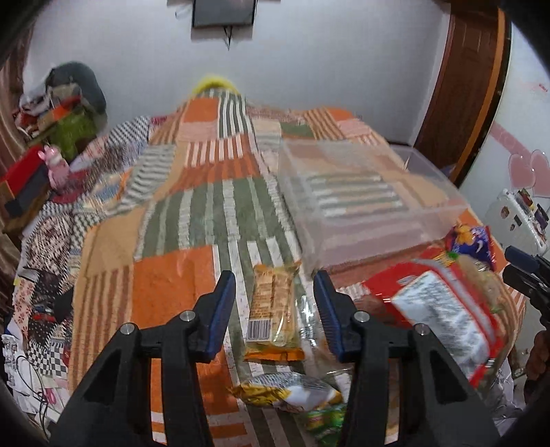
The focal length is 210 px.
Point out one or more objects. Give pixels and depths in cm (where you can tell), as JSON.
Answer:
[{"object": "patchwork bedspread", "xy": [172, 284], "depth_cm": 20.9}, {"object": "orange wrapper", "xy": [275, 306]}]

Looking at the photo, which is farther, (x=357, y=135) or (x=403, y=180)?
(x=357, y=135)

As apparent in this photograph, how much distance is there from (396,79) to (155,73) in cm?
204.4

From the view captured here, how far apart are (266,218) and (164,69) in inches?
58.43

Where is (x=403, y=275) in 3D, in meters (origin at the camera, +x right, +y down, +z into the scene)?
(0.089, 0.037, 0.126)

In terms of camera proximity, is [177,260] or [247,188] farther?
[247,188]

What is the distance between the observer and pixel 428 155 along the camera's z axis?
175.3 cm

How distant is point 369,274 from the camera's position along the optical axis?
215 mm

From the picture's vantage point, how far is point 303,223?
228 millimetres

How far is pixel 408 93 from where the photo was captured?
60.57 inches

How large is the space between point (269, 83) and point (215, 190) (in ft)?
4.65

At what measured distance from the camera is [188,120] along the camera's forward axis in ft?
1.90

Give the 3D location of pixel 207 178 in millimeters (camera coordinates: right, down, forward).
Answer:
(-119, -76, 347)

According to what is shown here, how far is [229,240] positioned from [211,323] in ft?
0.60

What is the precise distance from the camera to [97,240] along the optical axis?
0.27 meters

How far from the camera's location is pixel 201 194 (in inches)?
11.98

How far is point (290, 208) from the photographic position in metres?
0.28

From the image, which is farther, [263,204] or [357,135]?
[357,135]
